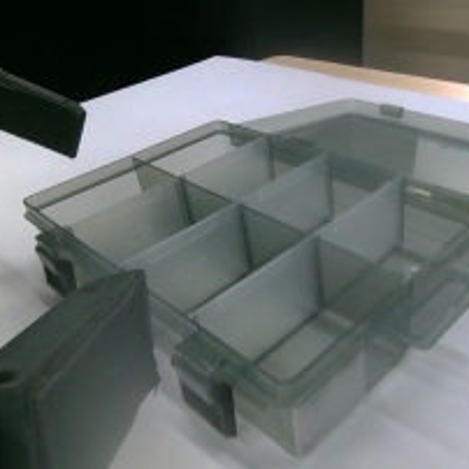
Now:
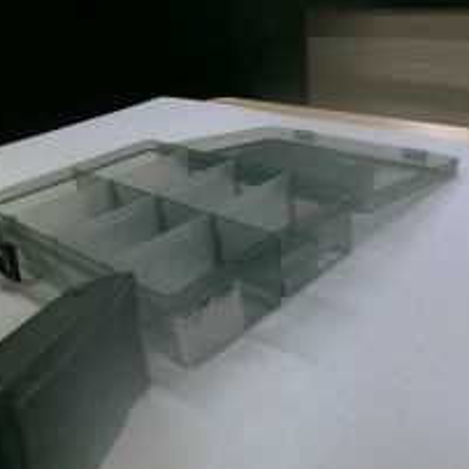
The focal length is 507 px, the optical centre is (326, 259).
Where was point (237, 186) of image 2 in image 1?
[330, 186]
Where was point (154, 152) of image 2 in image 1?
[223, 135]
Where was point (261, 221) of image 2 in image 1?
[367, 239]
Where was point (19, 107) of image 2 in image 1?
[64, 66]
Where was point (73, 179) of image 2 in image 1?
[133, 172]
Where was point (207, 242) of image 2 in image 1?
[309, 272]
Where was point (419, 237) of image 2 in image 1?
out of view
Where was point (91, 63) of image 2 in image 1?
[138, 16]
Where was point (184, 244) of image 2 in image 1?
[283, 279]
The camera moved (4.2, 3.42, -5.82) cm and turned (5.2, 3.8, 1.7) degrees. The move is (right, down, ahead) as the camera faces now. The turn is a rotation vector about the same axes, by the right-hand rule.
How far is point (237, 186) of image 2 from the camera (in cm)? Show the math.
Same point in image 1: (330, 186)
Lens distortion: small
With the camera's turn undone = (330, 186) rotated by (-5.2, -3.8, -1.7) degrees = (295, 233)
Shift in x = 295 − 237 = 58 px
Pixels from centre = 295 − 326 = -31 px
Depth = (focal length × move right − pixels from centre × move ahead) / shift = (507 × 4.2 − (-31) × (-5.82)) / 58 = (2129.4 − 180.42) / 58 = 1948.98 / 58 = 33.6 cm
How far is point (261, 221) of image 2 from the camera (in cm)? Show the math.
Same point in image 1: (367, 239)
Lens distortion: small
With the camera's turn undone = (367, 239) rotated by (-5.2, -3.8, -1.7) degrees = (333, 284)
Shift in x = 333 − 261 = 72 px
Pixels from centre = 333 − 326 = 7 px
Depth = (focal length × move right − pixels from centre × move ahead) / shift = (507 × 4.2 − 7 × (-5.82)) / 72 = (2129.4 − (-40.74)) / 72 = 2170.14 / 72 = 30.1 cm
